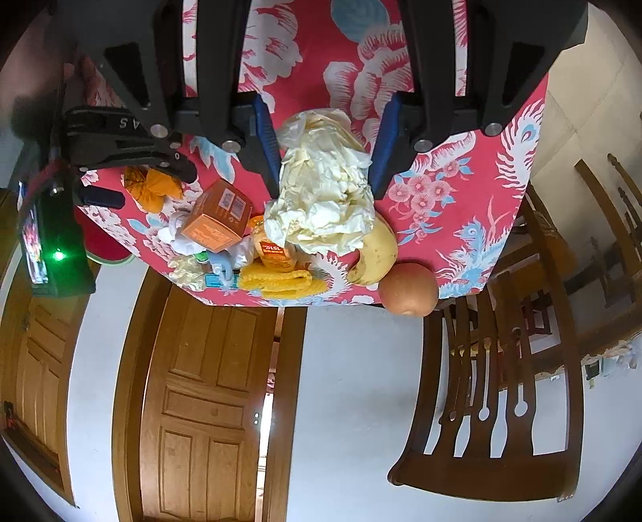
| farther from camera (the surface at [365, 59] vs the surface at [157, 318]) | The surface at [157, 318]. |
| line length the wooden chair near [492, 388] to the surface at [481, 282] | 20.0 centimeters. |
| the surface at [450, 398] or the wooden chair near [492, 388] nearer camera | The wooden chair near [492, 388]. |
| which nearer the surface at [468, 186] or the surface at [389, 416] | The surface at [468, 186]. |
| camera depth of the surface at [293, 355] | 125.6 centimeters. |
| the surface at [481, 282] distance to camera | 32.3 centimeters. |
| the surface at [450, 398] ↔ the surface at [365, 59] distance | 54.2 centimeters. |
